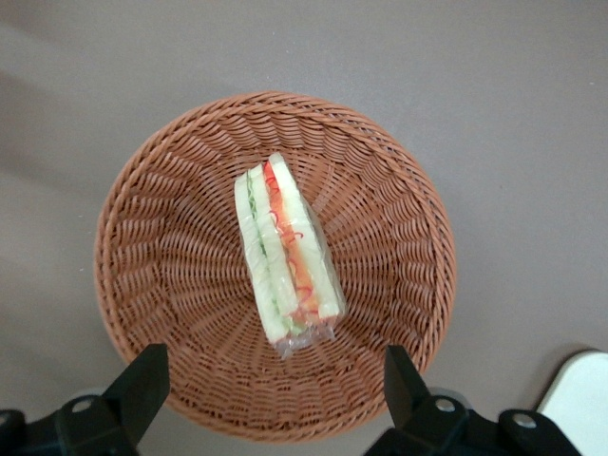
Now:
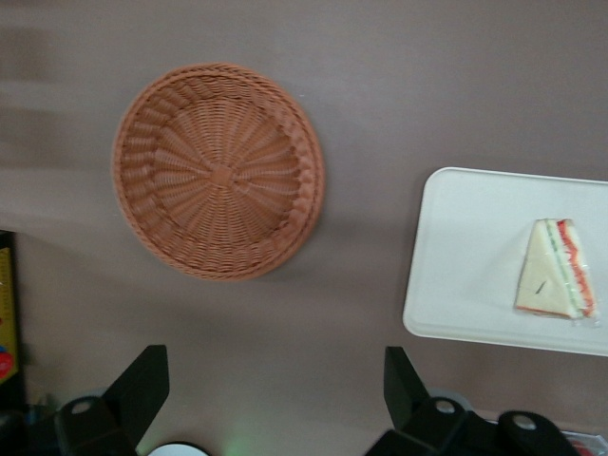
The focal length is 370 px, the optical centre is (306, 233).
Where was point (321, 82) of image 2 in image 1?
[467, 178]
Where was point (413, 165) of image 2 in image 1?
[554, 333]
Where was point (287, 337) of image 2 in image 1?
out of view
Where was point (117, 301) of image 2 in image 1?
[39, 396]
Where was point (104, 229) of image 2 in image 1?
[55, 285]
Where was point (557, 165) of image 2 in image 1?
out of view
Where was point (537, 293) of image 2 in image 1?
out of view
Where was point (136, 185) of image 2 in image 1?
[132, 246]
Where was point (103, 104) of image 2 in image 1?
[118, 101]
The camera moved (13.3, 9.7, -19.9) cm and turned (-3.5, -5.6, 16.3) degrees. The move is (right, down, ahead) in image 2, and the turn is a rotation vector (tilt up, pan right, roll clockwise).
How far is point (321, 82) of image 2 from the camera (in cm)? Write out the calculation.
Same point in image 1: (467, 178)
Lens distortion: small
Corrected for the turn = (467, 178) rotated by (3.5, 5.6, -16.3) degrees = (487, 101)
Parallax in x = 487 − 321 = 166 px
Pixels from centre = 487 − 306 = 181 px
Depth = (focal length × move right − pixels from centre × move ahead) / parallax = (370 × 13.3 − 181 × (-19.9)) / 166 = (4921 − (-3601.9)) / 166 = 8522.9 / 166 = 51.3 cm
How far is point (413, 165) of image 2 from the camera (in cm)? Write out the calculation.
Same point in image 1: (554, 333)
Lens distortion: small
Corrected for the turn = (554, 333) rotated by (3.5, 5.6, -16.3) degrees = (624, 233)
Parallax in x = 624 − 413 = 211 px
Pixels from centre = 624 − 306 = 318 px
Depth = (focal length × move right − pixels from centre × move ahead) / parallax = (370 × 13.3 − 318 × (-19.9)) / 211 = (4921 − (-6328.2)) / 211 = 11249.2 / 211 = 53.3 cm
